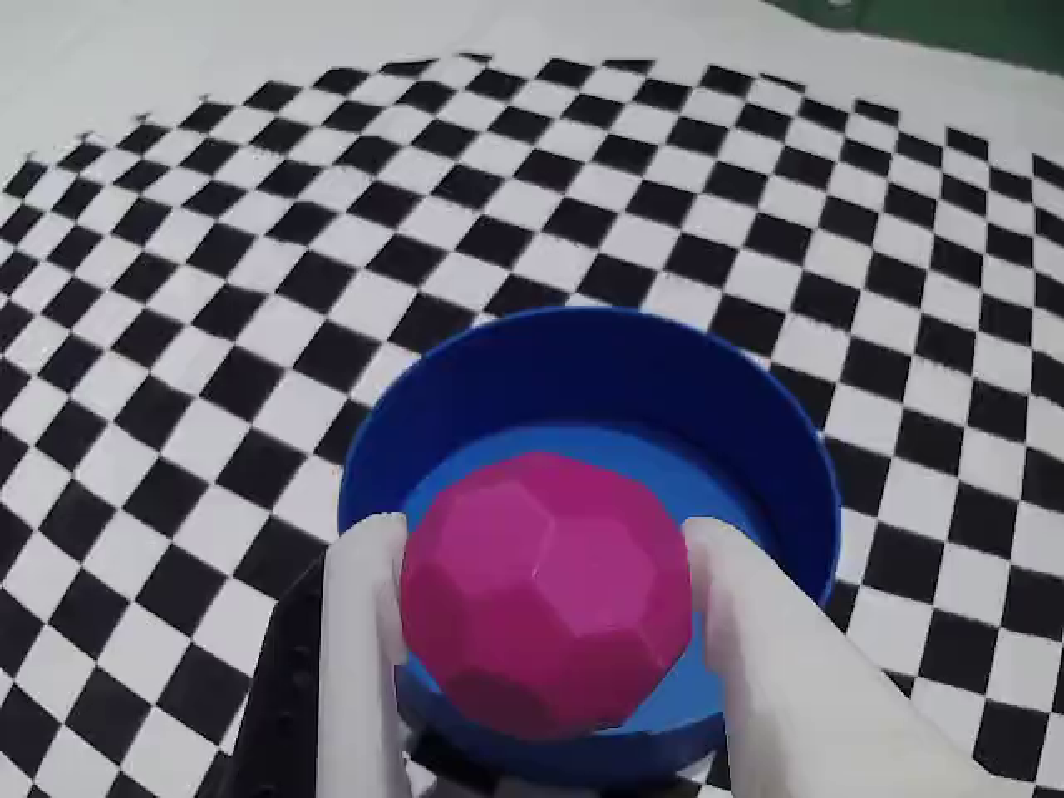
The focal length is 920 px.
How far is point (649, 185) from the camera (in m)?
0.30
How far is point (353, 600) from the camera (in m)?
0.10
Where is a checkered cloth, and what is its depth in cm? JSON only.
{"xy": [223, 278], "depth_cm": 25.8}
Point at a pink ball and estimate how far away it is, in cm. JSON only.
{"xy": [544, 591], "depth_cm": 9.8}
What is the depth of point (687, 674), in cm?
19.5
